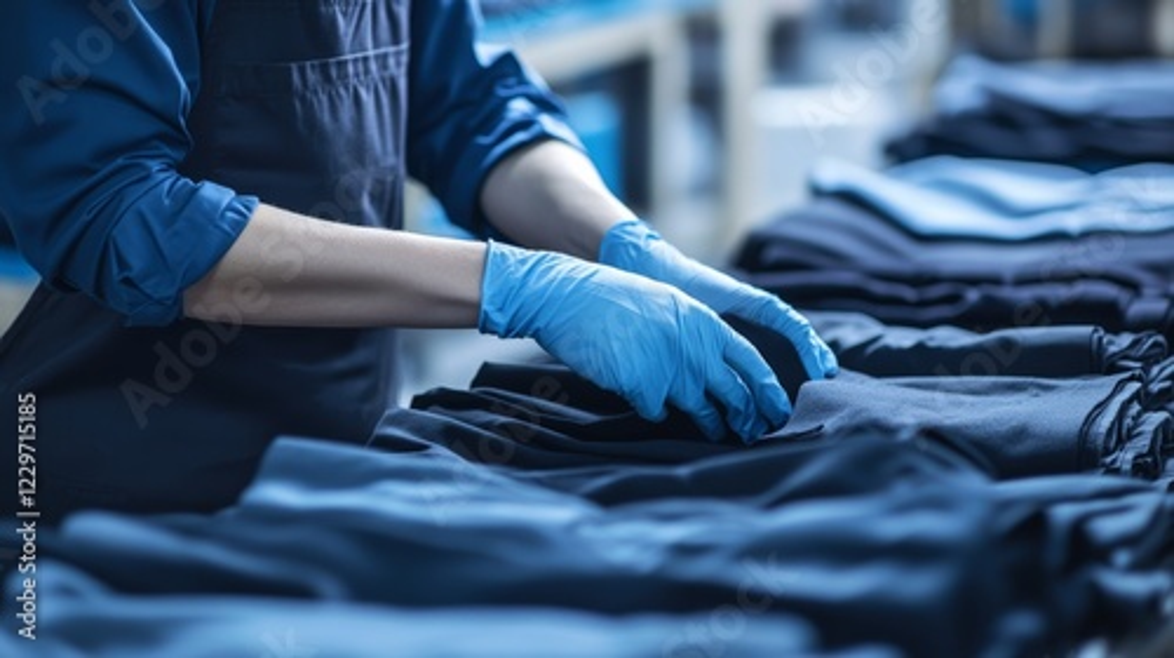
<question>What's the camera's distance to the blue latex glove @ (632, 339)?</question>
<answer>about 5.2 ft</answer>
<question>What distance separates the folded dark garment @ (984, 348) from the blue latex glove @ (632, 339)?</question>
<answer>about 0.9 ft</answer>
